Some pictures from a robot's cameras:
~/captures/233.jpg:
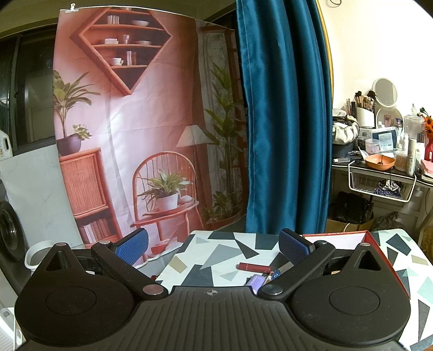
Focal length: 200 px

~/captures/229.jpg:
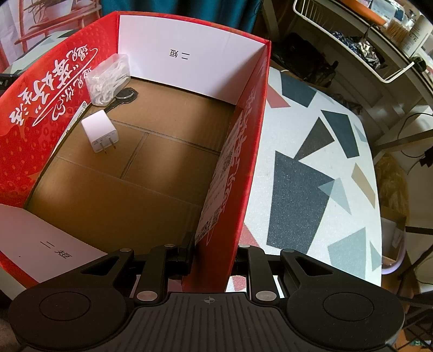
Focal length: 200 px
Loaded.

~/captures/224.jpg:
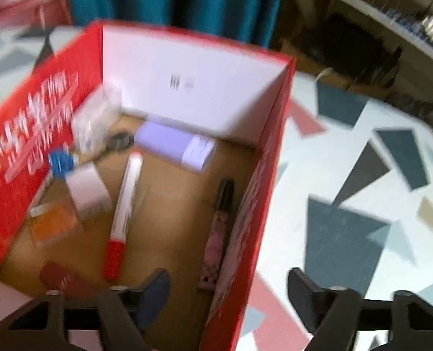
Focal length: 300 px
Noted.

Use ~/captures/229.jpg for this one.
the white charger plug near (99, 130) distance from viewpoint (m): 0.207
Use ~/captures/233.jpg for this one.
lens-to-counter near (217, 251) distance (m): 0.685
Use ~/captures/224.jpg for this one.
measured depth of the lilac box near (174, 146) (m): 0.317
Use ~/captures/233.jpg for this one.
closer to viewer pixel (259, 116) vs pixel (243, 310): pixel (243, 310)
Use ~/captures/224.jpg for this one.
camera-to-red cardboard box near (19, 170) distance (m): 0.232
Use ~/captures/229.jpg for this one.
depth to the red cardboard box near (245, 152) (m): 0.107
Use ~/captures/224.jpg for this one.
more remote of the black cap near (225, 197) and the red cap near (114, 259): black cap
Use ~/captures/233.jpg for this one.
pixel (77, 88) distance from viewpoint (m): 0.690
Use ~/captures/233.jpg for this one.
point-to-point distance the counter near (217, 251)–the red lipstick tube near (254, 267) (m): 0.167
